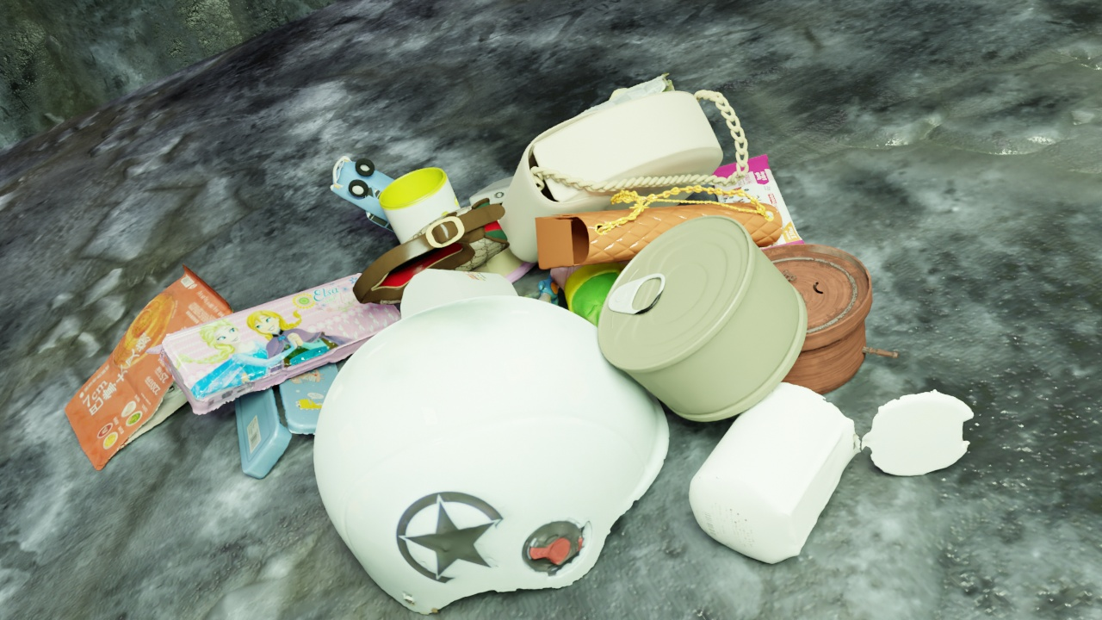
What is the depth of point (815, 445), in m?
0.466
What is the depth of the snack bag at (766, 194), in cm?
82.5
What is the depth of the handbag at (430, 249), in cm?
76.1
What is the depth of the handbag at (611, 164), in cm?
77.4
